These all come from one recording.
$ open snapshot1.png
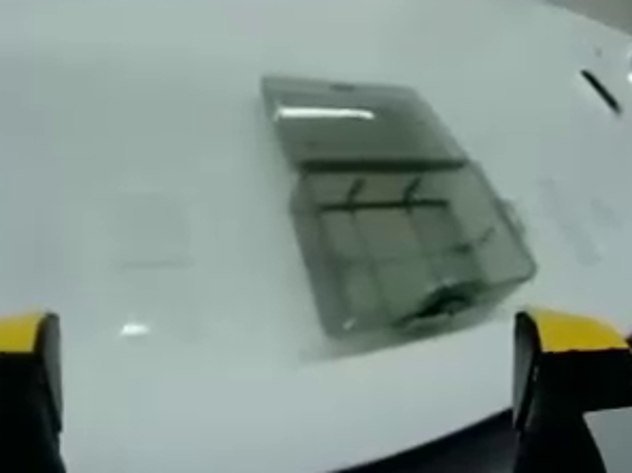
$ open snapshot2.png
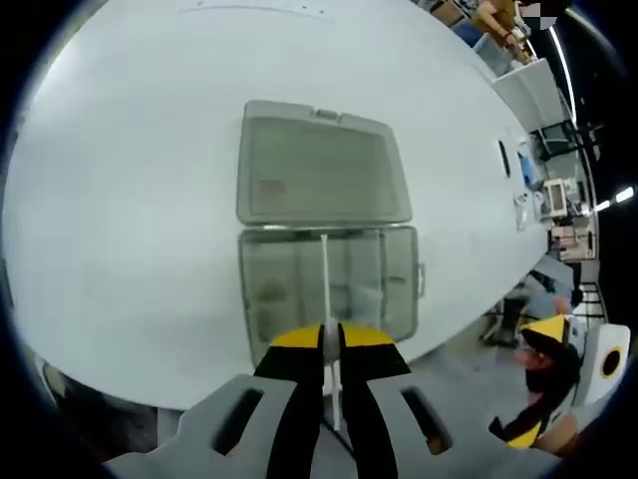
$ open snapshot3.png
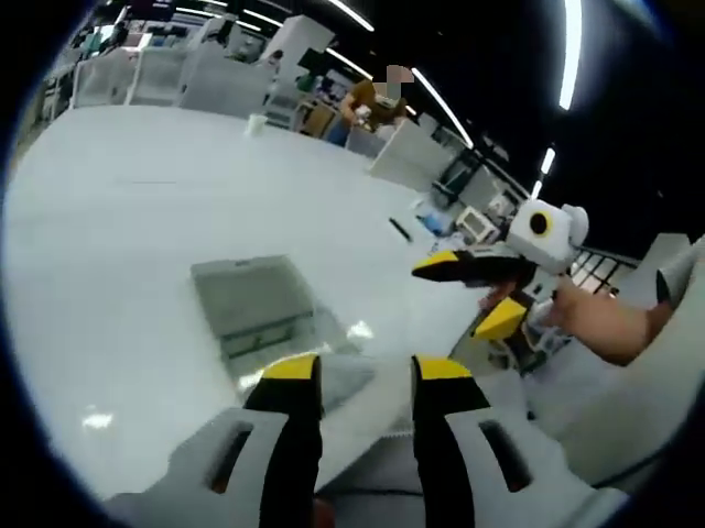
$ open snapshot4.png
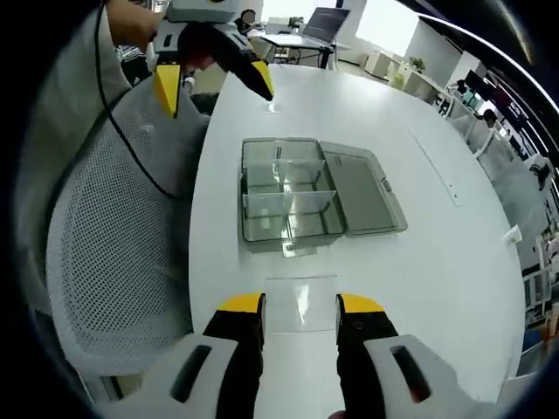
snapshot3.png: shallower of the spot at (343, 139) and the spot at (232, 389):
the spot at (232, 389)
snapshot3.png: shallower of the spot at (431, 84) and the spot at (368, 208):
the spot at (368, 208)
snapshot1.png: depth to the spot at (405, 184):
363 mm
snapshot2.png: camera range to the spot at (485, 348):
1639 mm
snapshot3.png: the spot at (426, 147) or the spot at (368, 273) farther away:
the spot at (426, 147)
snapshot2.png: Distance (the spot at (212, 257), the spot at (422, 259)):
248 mm
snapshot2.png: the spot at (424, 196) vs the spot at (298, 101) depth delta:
66 mm
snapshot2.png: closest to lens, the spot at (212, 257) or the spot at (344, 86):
the spot at (212, 257)
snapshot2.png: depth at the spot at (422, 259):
263 mm
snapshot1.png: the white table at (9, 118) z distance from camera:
297 mm
